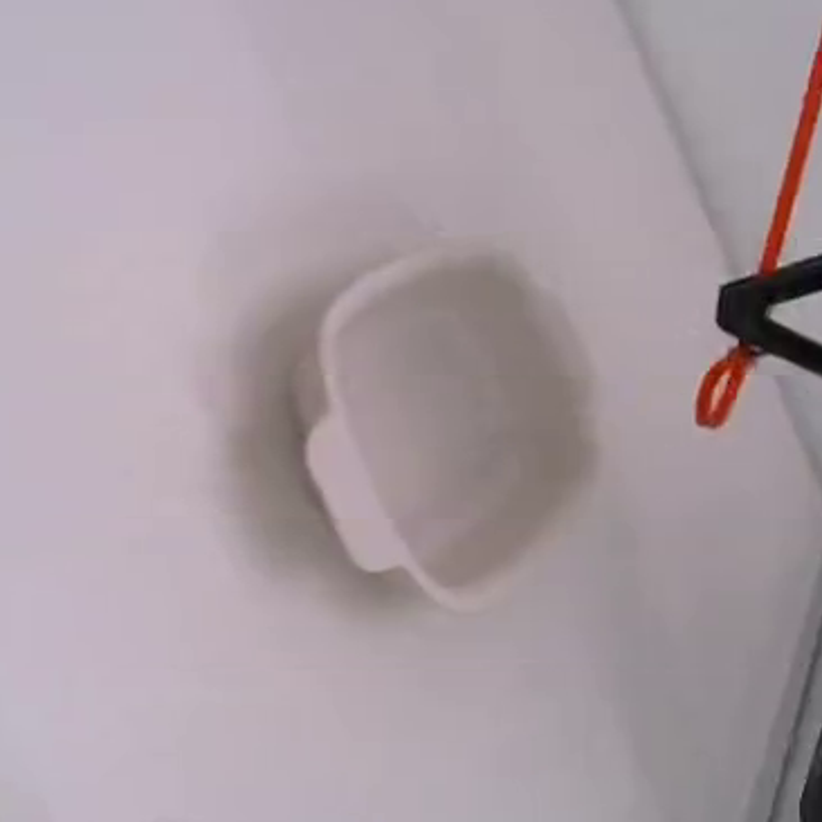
### How far is the bowl at (439, 436) from my fingertips? Report lengths in centimeters. Round it. Use a full sentence.
From the end effector fingertips to the bowl at (439, 436) it is 35 centimeters.

